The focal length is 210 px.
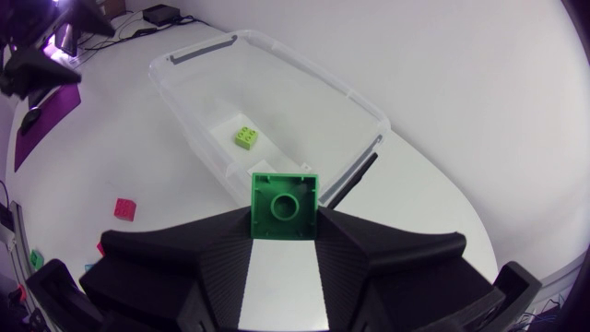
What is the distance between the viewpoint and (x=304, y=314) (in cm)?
23.7

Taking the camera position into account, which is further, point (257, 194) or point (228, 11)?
point (228, 11)

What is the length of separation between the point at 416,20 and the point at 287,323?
1.941ft

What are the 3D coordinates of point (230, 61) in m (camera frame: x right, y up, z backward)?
(-0.098, 0.162, -0.327)

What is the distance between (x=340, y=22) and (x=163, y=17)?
2.480 ft

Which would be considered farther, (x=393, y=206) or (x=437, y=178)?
(x=437, y=178)

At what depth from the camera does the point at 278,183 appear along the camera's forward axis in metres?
0.10

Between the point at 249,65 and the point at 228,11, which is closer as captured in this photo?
the point at 249,65

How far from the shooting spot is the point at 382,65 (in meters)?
0.43

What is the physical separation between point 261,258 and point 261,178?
22.8 cm

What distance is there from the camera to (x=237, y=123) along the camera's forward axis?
1.375ft

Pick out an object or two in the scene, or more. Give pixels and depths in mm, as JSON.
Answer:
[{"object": "green brick", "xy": [283, 205], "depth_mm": 98}]

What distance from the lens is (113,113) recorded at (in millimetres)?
370

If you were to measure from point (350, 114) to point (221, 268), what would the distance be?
0.25 metres

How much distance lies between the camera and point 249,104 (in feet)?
1.34

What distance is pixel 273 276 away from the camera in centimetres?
26.7

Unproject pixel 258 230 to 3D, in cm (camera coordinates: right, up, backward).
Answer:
(-1.3, -3.5, -9.5)

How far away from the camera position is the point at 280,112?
1.208 feet
